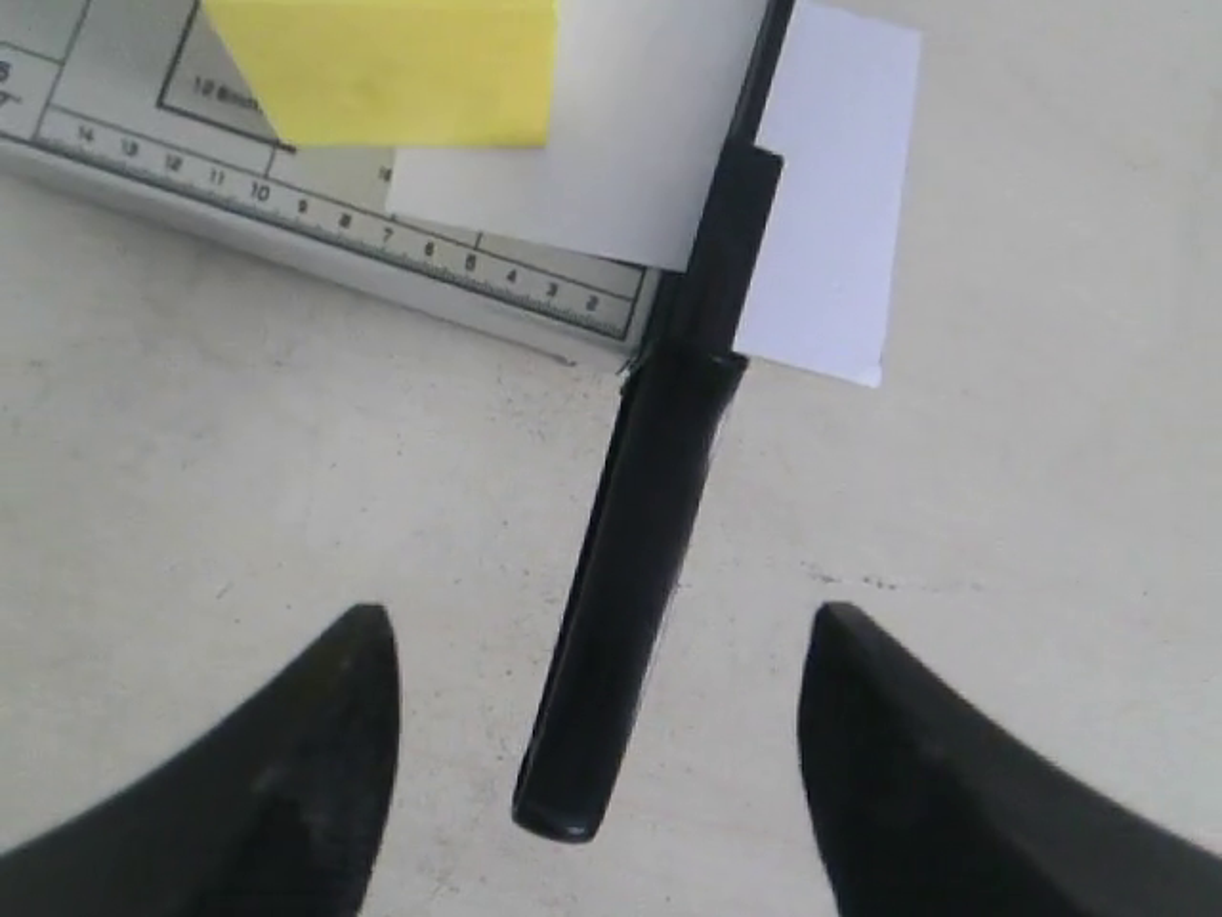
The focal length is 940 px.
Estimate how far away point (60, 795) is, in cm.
23.7
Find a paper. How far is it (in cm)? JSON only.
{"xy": [652, 71], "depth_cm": 23.0}
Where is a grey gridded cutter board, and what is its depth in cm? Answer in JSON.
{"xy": [128, 109], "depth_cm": 21.7}
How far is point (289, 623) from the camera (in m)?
0.247
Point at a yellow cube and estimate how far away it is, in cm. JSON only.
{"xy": [340, 71], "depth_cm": 18.6}
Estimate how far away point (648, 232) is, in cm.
22.6
